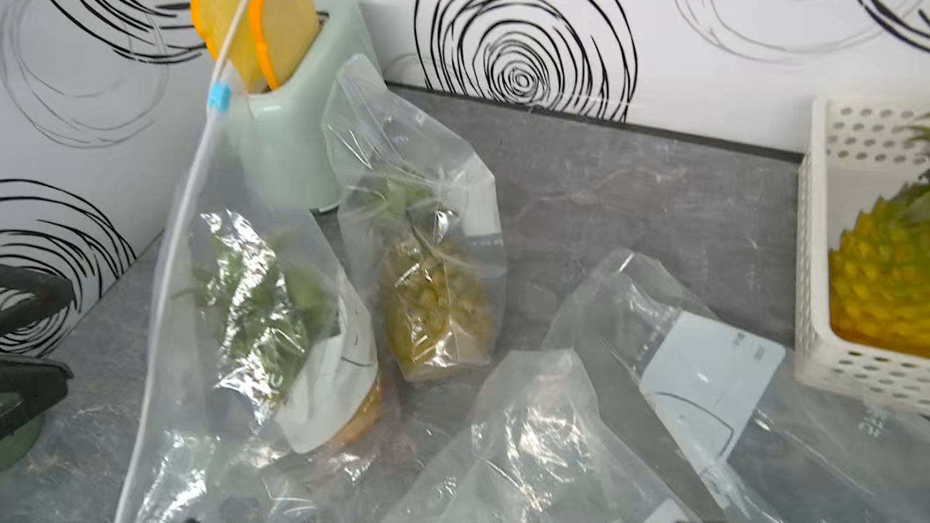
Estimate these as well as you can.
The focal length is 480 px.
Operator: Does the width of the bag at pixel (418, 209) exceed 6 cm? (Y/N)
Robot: Y
